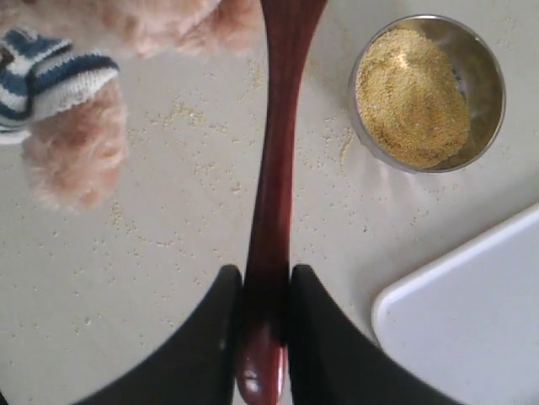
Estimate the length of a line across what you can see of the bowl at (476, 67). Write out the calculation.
Real size ≈ 13.7 cm
Opposite edges: (349, 94), (504, 94)
Size in the image = 504 - 349 = 155 px
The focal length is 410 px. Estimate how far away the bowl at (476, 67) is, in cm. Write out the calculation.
Depth = focal length × real size / size in the image = 410 × 13.7 / 155 = 36.2 cm
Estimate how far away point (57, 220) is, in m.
0.38
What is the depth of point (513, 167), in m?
0.43
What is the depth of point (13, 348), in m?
0.37
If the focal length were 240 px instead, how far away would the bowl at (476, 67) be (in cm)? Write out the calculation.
Depth = focal length × real size / size in the image = 240 × 13.7 / 155 = 21.2 cm
